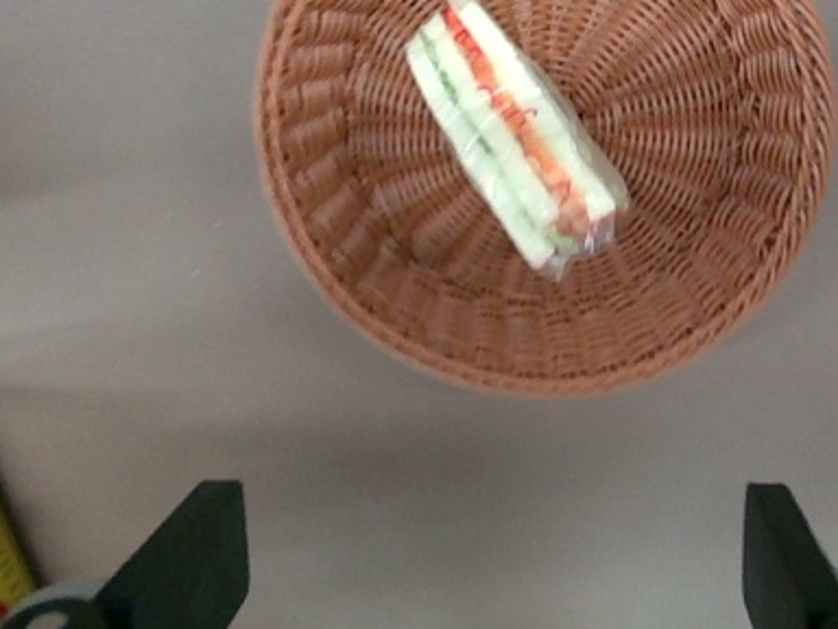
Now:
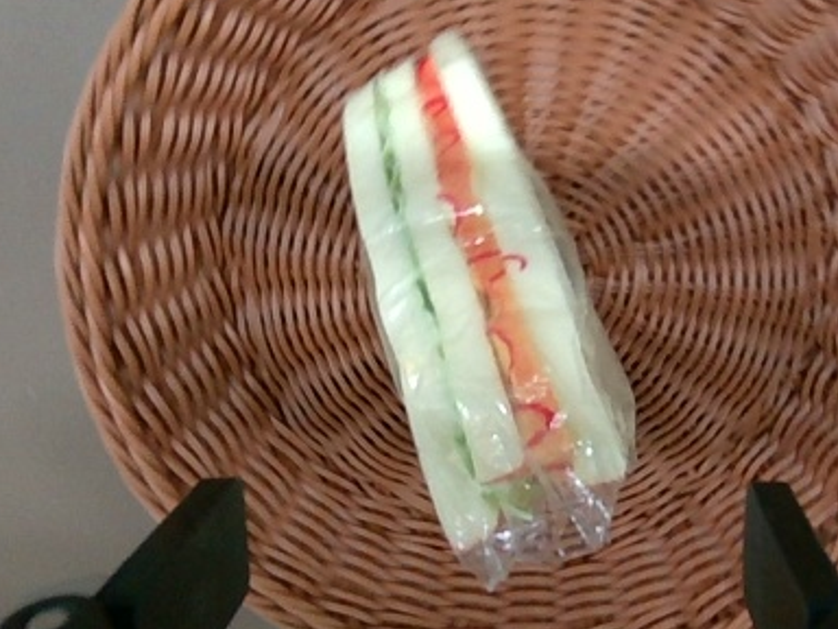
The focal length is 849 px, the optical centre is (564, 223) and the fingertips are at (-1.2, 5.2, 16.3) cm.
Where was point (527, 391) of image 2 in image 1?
[552, 177]
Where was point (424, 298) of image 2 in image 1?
[485, 146]
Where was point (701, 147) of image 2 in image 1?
[633, 18]
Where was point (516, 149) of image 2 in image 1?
[517, 49]
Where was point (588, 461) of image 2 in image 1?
[594, 204]
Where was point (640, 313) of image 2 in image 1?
[623, 135]
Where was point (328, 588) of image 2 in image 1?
[474, 353]
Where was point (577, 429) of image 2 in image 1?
[584, 189]
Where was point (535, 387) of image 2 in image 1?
[556, 174]
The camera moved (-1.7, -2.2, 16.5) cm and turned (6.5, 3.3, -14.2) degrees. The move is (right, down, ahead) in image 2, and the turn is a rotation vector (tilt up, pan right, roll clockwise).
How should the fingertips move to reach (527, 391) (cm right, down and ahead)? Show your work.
In image 1: (552, 177)
Lens distortion: small
With the camera's turn undone = (552, 177) rotated by (-6.5, -3.3, 14.2) degrees = (503, 265)
Parallax in y = 265 - 391 = -126 px
Pixels from centre = 265 - 223 = 42 px
Depth = (focal length * move down - pixels from centre * move ahead) / parallax = (849 * (-2.2) - 42 * 16.5) / (-126) = (-1867.8 - 693) / (-126) = -2560.8 / (-126) = 20.3 cm
Right of the camera = (x - centre x) * depth / focal length = (527 - 564) * 20.3 / 849 = -0.9 cm
Down from the camera = (y - centre y) * depth / focal length = (391 - 223) * 20.3 / 849 = 4.0 cm
From the fingertips = (right, down, depth) - fingertips = (-0.9, 4.0, 20.3) - (-1.2, 5.2, 16.3) = (0.3, -1.2, 4.0) cm
Would closing now pinch that exact spot? no
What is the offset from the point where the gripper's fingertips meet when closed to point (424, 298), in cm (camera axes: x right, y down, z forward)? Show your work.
In image 1: (485, 146)
Lens distortion: small
With the camera's turn undone = (485, 146) rotated by (-6.5, -3.3, 14.2) degrees = (446, 218)
Parallax in y = 218 - 298 = -80 px
Pixels from centre = 218 - 223 = -5 px
Depth = (focal length * move down - pixels from centre * move ahead) / parallax = (849 * (-2.2) - (-5) * 16.5) / (-80) = (-1867.8 - (-82.5)) / (-80) = -1785.3 / (-80) = 22.3 cm
Right of the camera = (x - centre x) * depth / focal length = (424 - 564) * 22.3 / 849 = -3.7 cm
Down from the camera = (y - centre y) * depth / focal length = (298 - 223) * 22.3 / 849 = 2.0 cm
From the fingertips = (right, down, depth) - fingertips = (-3.7, 2.0, 22.3) - (-1.2, 5.2, 16.3) = (-2.5, -3.2, 6.0) cm
Would closing now pinch that exact spot? no
